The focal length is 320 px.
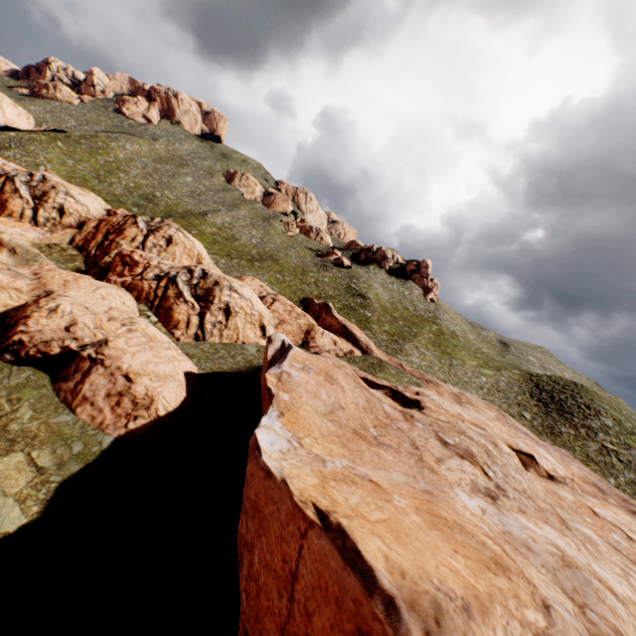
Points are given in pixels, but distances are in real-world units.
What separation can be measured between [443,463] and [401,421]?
3639 mm

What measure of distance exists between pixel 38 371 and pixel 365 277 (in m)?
61.0

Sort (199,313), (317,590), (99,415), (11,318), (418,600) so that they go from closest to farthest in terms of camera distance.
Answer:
(418,600) → (317,590) → (99,415) → (11,318) → (199,313)

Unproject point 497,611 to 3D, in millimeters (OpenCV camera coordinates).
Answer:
(4579, 7496, 8117)

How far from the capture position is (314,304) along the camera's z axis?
51.1 meters

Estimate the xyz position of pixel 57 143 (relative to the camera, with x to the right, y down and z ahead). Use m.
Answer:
(-54.50, -36.44, 66.44)

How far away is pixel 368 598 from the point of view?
7172 mm

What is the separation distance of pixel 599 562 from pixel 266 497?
18193 mm

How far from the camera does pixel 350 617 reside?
23.4 feet

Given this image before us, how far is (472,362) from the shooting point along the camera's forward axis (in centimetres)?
5219

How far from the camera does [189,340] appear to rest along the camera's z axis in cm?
3206

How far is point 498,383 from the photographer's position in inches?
1866

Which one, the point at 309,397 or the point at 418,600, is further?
the point at 309,397

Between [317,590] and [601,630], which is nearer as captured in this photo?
[317,590]

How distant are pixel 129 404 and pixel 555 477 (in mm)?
33651

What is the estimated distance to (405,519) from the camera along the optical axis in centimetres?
1056

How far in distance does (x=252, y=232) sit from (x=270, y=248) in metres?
8.55

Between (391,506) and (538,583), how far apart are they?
16.5ft

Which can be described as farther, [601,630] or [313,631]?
[601,630]

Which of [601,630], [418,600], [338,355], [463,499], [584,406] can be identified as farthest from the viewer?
[584,406]

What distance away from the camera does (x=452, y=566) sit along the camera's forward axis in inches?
352

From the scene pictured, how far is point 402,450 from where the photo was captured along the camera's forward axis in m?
18.0

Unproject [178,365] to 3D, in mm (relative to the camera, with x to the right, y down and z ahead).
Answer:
(-11429, 3864, 26031)
